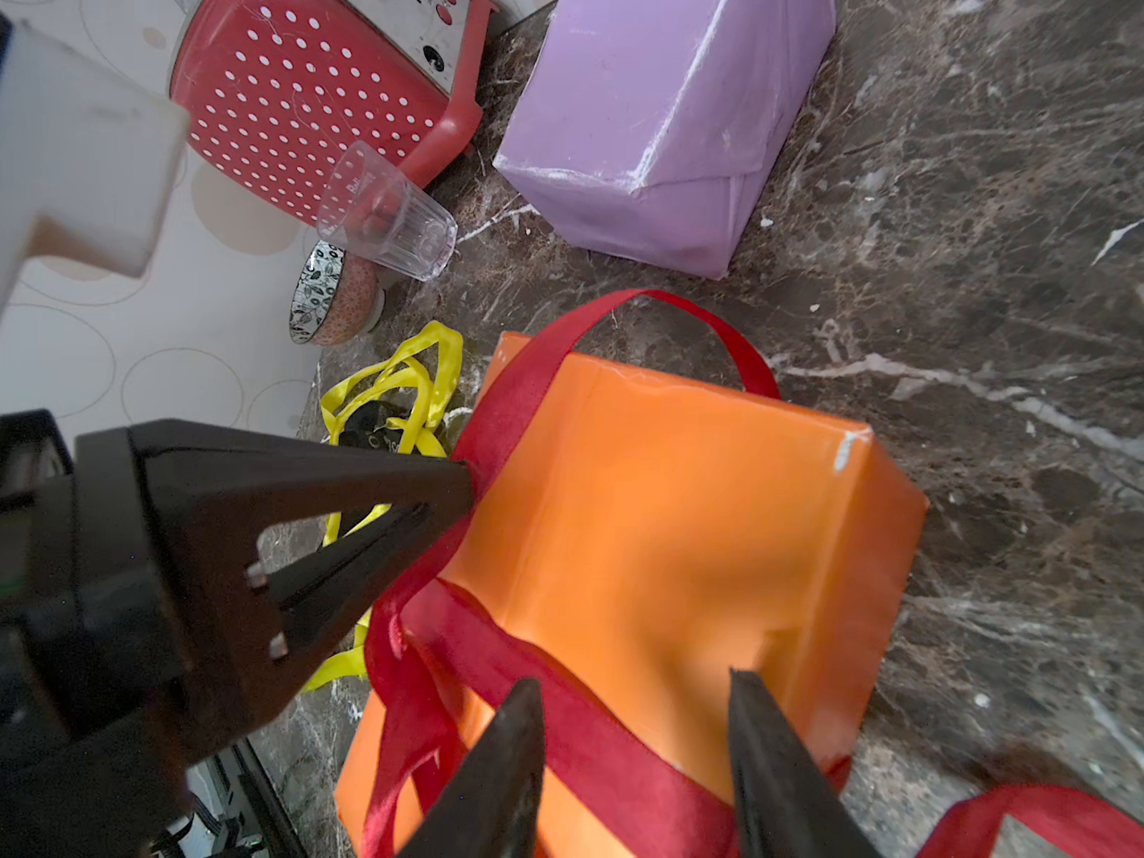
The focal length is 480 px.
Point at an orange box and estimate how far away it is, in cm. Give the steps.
Position in the image: (692, 538)
Endpoints: (615, 714), (796, 406)
Apparent span = sqrt((796 - 615)^2 + (714 - 406)^2) = 357 px
Real span ≈ 8.1 cm
Depth = focal length * real span / apparent span = 480 * 8.1 / 357 = 10.9 cm
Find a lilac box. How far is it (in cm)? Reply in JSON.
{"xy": [659, 105], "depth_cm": 20.6}
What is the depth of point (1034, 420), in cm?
16.8
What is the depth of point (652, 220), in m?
0.222
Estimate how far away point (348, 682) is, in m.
0.391
